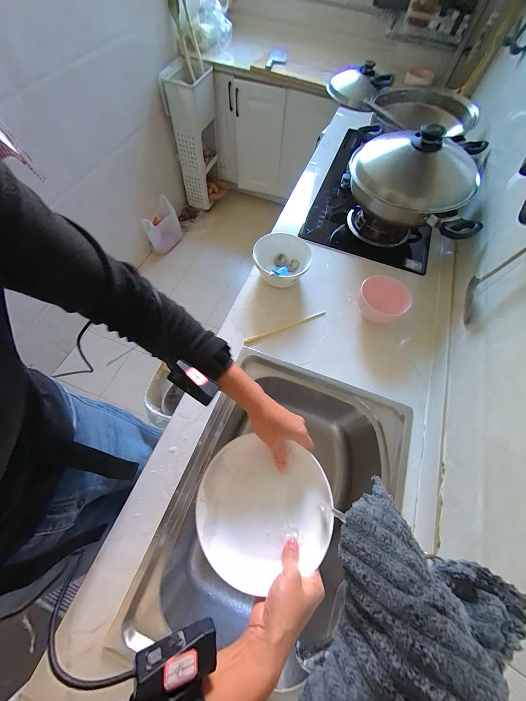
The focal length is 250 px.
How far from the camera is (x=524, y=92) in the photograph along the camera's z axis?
2.499 feet

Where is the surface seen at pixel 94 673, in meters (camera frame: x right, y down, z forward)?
(-0.259, 0.498, 0.392)

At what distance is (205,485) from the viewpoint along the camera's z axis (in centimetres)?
36.8

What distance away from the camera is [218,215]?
177.7cm

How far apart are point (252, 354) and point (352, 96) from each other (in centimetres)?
129.8

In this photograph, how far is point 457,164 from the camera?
0.64 metres

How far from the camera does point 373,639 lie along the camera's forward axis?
182 millimetres

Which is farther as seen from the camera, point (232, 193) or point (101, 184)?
point (232, 193)

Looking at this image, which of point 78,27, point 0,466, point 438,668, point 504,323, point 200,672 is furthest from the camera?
point 78,27

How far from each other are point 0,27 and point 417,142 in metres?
1.34

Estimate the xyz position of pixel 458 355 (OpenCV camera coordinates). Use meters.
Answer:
(0.440, 0.011, 0.572)

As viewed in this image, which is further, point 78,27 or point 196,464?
point 78,27

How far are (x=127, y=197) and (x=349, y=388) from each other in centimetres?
146.4

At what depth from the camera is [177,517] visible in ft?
1.68

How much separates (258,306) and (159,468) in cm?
44.6

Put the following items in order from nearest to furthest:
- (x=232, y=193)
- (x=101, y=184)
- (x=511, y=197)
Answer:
(x=511, y=197)
(x=101, y=184)
(x=232, y=193)

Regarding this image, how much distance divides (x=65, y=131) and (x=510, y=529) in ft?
5.81

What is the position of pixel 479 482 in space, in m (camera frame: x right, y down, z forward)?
(0.351, 0.213, 0.411)

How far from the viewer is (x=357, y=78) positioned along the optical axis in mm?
1114

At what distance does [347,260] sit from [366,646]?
0.80 metres

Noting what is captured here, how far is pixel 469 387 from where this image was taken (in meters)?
0.51

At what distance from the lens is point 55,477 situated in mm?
314

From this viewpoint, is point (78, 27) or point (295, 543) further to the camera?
point (78, 27)
